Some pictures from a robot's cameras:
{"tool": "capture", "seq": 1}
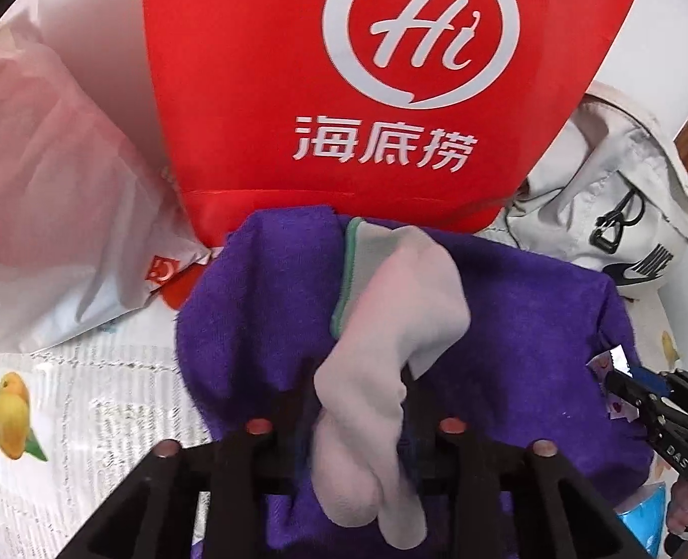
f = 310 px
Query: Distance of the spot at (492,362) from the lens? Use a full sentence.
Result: The distance between the lens and the spot at (492,362) is 7.5 inches.
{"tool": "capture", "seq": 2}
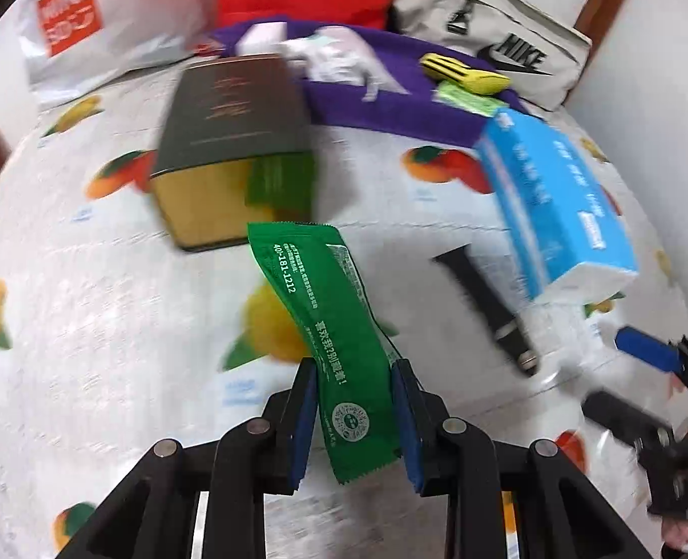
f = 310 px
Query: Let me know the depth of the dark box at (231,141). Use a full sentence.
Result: Judging by eye, the dark box at (231,141) is 4.6 inches from the camera.
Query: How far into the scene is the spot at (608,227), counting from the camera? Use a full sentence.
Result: Along the camera's viewing axis, the spot at (608,227) is 5.9 inches out.
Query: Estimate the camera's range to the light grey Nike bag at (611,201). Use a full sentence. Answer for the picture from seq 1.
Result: The distance between the lens and the light grey Nike bag at (611,201) is 6.9 inches.
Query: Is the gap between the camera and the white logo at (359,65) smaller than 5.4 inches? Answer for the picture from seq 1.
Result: yes
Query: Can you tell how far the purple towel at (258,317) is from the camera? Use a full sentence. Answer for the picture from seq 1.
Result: The distance from the camera to the purple towel at (258,317) comes out to 6.2 inches.
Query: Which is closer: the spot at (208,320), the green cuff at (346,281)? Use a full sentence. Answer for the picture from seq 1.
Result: Comparing the spot at (208,320) with the green cuff at (346,281), the nearer to the camera is the spot at (208,320).
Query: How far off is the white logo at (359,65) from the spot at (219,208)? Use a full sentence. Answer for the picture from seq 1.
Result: The straight-line distance between the spot at (219,208) and the white logo at (359,65) is 4.4 inches.
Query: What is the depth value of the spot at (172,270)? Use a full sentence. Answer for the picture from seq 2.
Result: The distance from the camera to the spot at (172,270) comes out to 6.0 inches.
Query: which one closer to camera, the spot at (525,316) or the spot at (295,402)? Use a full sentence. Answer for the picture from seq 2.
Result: Of the spot at (525,316) and the spot at (295,402), nearest the camera position is the spot at (295,402).
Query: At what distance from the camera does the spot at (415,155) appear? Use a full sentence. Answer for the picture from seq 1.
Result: The scene depth at the spot at (415,155) is 6.0 inches.
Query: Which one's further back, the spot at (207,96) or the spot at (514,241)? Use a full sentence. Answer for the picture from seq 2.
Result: From the camera's viewpoint, the farther of the spot at (207,96) and the spot at (514,241) is the spot at (514,241).
